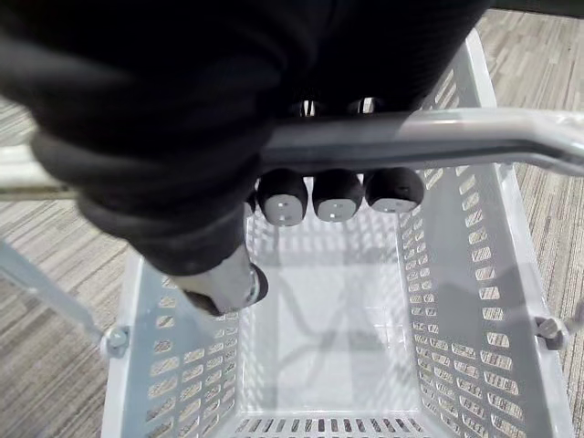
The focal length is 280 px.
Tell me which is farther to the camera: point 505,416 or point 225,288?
point 505,416

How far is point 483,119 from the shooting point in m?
0.073

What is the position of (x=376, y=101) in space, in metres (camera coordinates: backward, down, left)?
(-0.075, -0.035, -0.025)

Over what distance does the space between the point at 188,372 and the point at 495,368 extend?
0.692 feet

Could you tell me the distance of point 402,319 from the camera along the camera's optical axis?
0.331 meters

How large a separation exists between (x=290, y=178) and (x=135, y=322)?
0.133m

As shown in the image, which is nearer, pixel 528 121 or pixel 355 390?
pixel 528 121

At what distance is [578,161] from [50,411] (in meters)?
0.755

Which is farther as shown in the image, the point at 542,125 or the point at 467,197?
the point at 467,197

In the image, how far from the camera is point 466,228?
0.203 m

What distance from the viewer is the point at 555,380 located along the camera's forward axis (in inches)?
5.31

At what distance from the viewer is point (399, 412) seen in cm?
29.5

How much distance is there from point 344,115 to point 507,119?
4.2 centimetres

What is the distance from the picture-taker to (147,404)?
164 mm

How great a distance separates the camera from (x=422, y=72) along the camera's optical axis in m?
0.066

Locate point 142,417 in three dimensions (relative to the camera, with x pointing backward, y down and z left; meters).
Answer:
(-0.158, 0.109, 0.082)

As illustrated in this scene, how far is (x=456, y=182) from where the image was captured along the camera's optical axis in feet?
0.703
